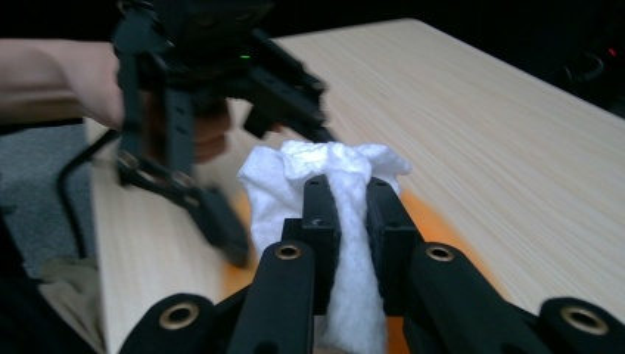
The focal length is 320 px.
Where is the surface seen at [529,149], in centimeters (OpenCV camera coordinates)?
(24.4, -3.0, 35.7)

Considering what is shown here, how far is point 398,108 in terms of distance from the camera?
404 mm

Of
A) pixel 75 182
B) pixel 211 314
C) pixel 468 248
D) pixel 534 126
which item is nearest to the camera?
pixel 211 314

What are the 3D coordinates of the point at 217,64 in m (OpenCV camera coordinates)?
(-0.048, -0.058, 0.163)

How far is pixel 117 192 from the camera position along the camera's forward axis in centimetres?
28.1

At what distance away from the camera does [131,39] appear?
0.486 feet

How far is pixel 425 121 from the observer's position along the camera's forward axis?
38.7cm

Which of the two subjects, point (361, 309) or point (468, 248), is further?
point (468, 248)

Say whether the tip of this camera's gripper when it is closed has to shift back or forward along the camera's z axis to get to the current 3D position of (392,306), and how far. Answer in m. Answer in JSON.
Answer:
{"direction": "back", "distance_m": 0.037}

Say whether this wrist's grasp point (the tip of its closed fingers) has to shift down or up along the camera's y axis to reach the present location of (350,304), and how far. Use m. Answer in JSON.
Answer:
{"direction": "down", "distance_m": 0.023}

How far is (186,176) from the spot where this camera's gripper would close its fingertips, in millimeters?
67

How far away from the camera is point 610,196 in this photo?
12.10 inches

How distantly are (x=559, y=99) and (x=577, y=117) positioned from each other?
0.04 m

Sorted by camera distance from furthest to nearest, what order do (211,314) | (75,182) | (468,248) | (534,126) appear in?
(75,182)
(534,126)
(468,248)
(211,314)

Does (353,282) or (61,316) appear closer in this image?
(353,282)

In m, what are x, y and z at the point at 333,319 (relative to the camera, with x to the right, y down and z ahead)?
(0.005, 0.032, 0.073)

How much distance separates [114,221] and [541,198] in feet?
1.25

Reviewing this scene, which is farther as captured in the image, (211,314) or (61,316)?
(61,316)

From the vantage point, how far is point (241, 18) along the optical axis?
0.16 m

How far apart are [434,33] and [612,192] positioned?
415mm

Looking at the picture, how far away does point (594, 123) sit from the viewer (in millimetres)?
403

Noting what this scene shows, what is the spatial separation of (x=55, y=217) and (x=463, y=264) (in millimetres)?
1354

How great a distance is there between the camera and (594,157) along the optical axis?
35.2cm

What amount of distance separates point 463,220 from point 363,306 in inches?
9.32

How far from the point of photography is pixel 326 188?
0.09 meters

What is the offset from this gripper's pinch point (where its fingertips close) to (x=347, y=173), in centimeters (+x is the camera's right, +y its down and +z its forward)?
(0.2, -0.8, -1.4)

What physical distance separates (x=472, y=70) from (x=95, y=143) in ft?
1.68
